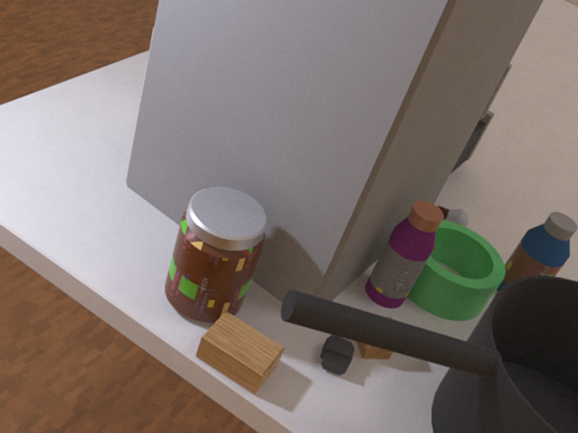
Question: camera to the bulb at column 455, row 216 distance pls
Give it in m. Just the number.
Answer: 0.820

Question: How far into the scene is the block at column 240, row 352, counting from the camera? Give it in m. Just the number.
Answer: 0.557

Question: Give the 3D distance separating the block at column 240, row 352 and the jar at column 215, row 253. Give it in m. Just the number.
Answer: 0.082

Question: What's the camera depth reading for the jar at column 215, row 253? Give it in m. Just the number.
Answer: 0.552

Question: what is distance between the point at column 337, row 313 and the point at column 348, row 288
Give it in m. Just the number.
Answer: 0.237

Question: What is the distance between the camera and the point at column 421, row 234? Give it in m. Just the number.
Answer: 0.638

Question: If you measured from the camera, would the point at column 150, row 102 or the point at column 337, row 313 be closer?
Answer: point at column 337, row 313

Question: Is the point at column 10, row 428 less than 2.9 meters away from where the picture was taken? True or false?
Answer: true

